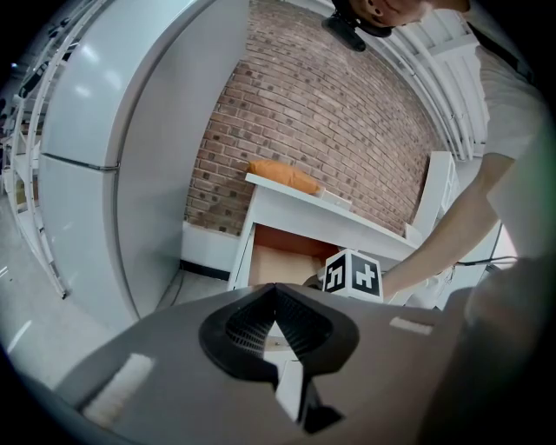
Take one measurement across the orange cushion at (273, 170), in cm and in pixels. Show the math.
Actual size: about 36.9 cm
Edge pixels: (249, 161), (319, 187)
Size in the image = sqrt((319 - 249)^2 + (187 - 161)^2) = 75 px
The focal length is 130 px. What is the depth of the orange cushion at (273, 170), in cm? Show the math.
Distance = focal length * actual size / size in the image = 130 * 36.9 / 75 = 64.0 cm
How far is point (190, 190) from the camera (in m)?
0.702
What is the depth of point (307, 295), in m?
0.082
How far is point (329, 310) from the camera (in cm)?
6.1
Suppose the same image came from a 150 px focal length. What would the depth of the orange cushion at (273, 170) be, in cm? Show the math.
Distance = focal length * actual size / size in the image = 150 * 36.9 / 75 = 73.8 cm
